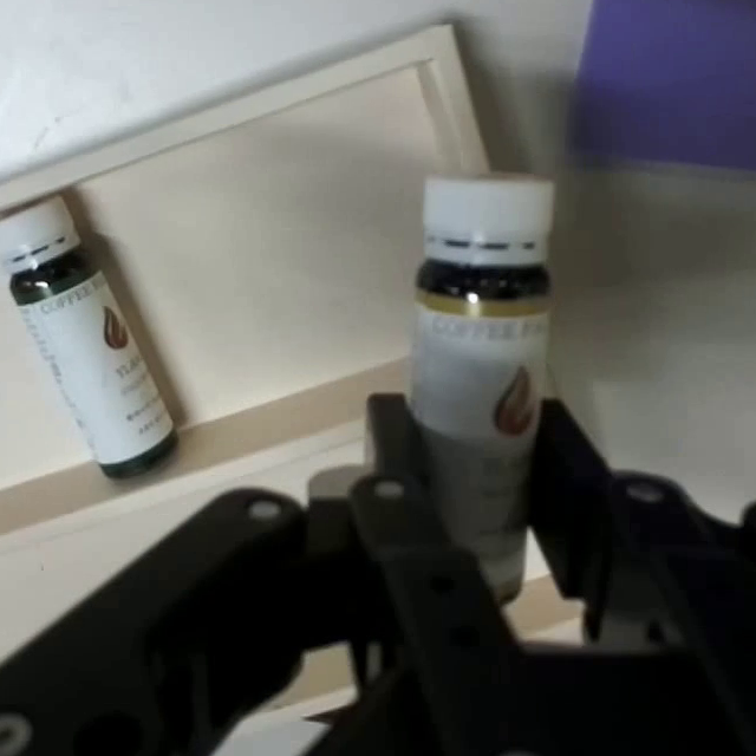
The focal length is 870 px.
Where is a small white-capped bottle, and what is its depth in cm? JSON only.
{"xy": [481, 331], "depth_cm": 15.1}
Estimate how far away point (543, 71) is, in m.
0.229
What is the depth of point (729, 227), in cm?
24.5
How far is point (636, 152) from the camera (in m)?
0.236
